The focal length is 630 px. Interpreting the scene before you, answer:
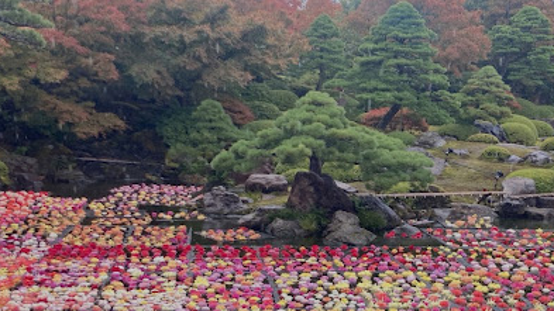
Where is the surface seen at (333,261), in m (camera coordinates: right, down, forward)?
(1.02, 1.92, 11.32)

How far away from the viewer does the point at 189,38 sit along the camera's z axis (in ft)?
77.4

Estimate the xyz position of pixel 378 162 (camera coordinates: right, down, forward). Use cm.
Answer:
(243, 17, 1491)

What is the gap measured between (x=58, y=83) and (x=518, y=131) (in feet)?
64.5

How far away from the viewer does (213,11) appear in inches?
968

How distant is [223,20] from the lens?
2487 centimetres

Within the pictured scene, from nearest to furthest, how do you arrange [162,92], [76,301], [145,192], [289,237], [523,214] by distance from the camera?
[76,301] < [289,237] < [523,214] < [145,192] < [162,92]

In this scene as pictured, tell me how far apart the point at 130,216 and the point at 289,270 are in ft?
22.3

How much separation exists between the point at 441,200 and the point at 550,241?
14.4ft

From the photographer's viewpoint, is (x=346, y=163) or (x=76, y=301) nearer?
(x=76, y=301)

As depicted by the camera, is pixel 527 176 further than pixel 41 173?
No

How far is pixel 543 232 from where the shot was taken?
13916 millimetres

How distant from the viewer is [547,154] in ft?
76.3

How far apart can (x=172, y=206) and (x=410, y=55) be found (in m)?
12.6

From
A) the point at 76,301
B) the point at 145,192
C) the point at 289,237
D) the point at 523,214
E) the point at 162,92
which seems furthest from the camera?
the point at 162,92

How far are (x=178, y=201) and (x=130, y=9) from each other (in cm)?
876

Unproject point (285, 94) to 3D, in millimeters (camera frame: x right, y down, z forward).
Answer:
(434, -2661, 28499)

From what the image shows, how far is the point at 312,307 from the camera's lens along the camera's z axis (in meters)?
8.50

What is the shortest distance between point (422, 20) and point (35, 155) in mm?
15846

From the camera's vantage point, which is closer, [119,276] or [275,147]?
[119,276]

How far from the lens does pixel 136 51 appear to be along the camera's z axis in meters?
24.2

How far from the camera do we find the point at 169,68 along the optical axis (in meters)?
24.2

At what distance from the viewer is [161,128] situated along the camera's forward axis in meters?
25.1
